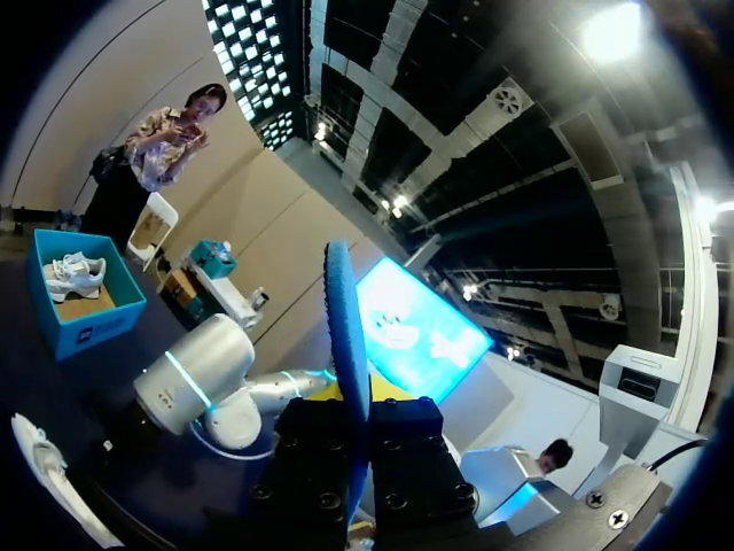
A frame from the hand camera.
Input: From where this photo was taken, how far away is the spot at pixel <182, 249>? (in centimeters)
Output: About 210.5 centimeters.
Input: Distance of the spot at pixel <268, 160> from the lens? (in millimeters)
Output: About 2319 millimeters.
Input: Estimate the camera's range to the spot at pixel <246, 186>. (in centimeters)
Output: About 225.4 centimeters.
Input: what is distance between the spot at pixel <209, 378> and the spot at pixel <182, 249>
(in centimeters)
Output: About 263.1 centimeters.
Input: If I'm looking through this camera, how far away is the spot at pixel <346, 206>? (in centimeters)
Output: About 754.8 centimeters.
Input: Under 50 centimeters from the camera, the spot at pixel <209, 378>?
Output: Yes.
